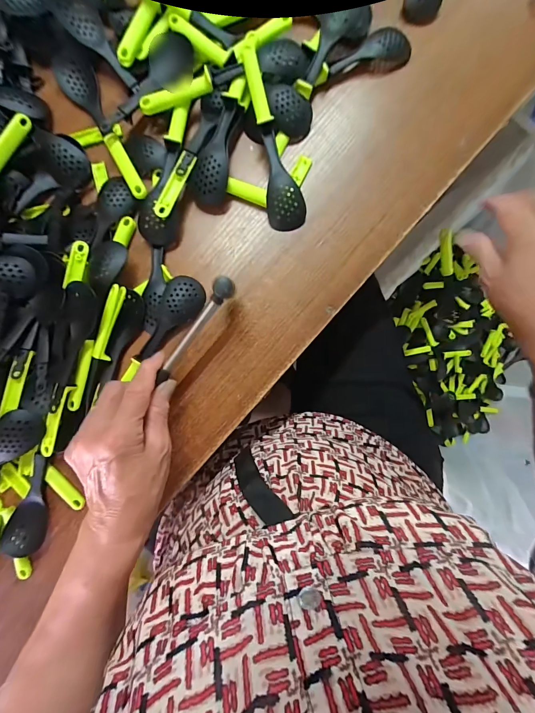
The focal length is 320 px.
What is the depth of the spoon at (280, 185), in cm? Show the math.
Edges: (253, 39), (286, 232)
True size across the line of sight ≈ 20.4 cm
Size in pixels = √((286 − 253)² + (232 − 39)²) = 196 px
Distance = focal length × true size ÷ size in pixels = 320 × 20.4 ÷ 196 = 33.3 cm
